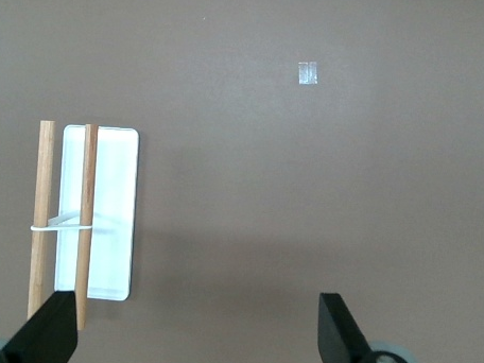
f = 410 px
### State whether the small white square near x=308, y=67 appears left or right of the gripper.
To grasp the small white square near x=308, y=67, the jaws have to slide right.

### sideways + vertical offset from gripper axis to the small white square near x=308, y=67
The alignment correction needed for the small white square near x=308, y=67 in the gripper's own frame is 12.2cm to the right and 13.4cm up.

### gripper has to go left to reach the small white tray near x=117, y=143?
yes

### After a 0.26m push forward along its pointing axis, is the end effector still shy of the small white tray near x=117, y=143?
yes

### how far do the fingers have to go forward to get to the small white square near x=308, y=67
The forward distance from the fingertips along the tool axis to the small white square near x=308, y=67 is 40.8cm.

